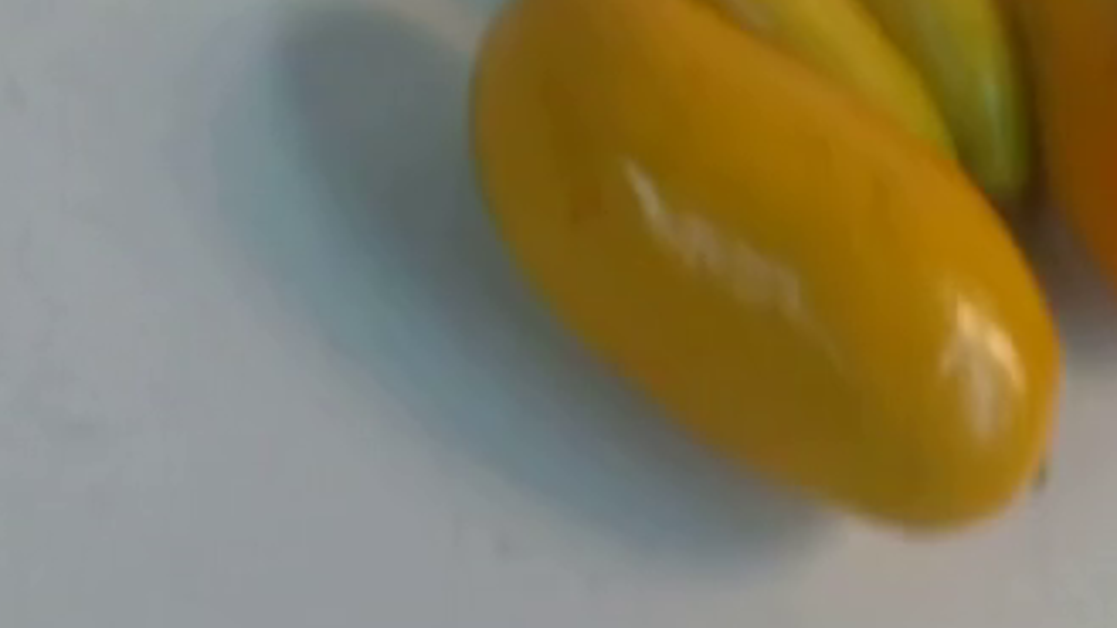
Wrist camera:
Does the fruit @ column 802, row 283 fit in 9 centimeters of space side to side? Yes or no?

Yes

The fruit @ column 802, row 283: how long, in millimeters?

Looks like 110 millimeters.

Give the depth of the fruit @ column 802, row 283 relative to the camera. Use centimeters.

Somewhere near 31.5 centimeters.

